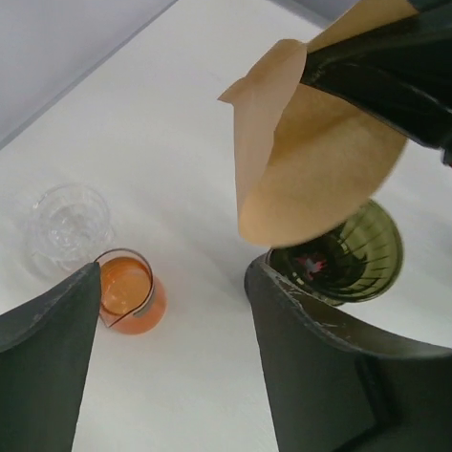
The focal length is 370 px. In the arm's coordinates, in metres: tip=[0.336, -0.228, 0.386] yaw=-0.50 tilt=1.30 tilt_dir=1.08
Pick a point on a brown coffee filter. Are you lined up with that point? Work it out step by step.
Brown coffee filter: at (314, 156)
Going straight down, the gripper lands at: (185, 354)
Error right in the image ≈ 0.071 m
Error up in the image ≈ 0.065 m
Image right, in the arm's axes = (cos(yaw), sin(yaw)) = (cos(-0.50), sin(-0.50)) = (0.878, -0.479)
Image up, in the arm's axes = (-sin(yaw), cos(yaw)) = (0.479, 0.878)
Move = error right · image right + error up · image up = 0.071 · (0.878, -0.479) + 0.065 · (0.479, 0.878) = (0.093, 0.023) m
New position = tip + move = (0.336, -0.228) + (0.093, 0.023) = (0.429, -0.205) m
Length of the move = √(0.093² + 0.023²) = 0.096 m
Lined up (within 0.02 m)? 0.096 ≥ 0.02, so no
